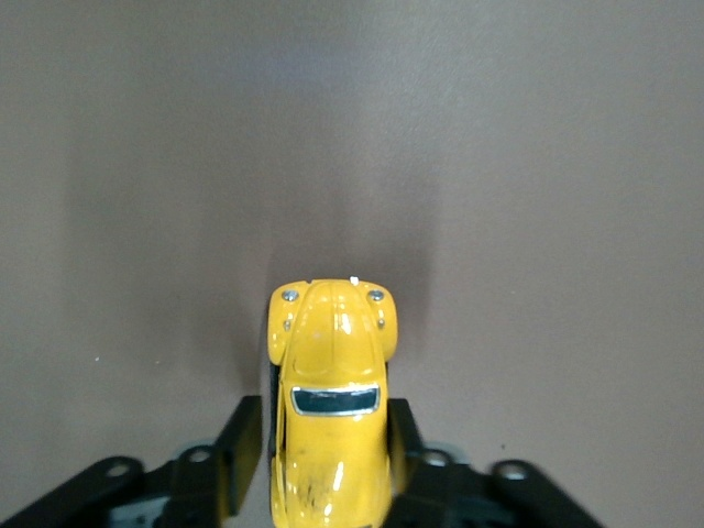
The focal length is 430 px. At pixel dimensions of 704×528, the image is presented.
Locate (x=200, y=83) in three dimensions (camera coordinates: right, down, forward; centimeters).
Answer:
(-5.7, -6.8, 15.6)

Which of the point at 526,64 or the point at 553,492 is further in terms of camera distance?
the point at 526,64

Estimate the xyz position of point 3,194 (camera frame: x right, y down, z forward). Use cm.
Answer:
(-12.6, -2.6, 15.2)

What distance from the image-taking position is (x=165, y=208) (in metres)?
0.158

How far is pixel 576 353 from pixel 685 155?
0.094 m

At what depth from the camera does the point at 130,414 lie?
0.163 metres

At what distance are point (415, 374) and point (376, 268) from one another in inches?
1.81

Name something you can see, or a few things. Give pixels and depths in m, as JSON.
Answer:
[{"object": "car", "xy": [330, 375], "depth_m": 0.131}]

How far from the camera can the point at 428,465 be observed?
111mm

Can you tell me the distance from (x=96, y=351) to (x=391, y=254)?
11.8 centimetres

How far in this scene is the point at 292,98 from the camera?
0.523ft

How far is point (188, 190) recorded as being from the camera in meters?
0.158

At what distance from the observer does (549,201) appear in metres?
0.172

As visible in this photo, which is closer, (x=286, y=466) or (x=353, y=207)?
(x=286, y=466)

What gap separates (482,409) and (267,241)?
0.366ft

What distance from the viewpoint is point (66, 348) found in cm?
15.8

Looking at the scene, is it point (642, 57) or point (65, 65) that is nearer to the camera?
point (65, 65)

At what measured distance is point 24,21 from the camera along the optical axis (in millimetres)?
148
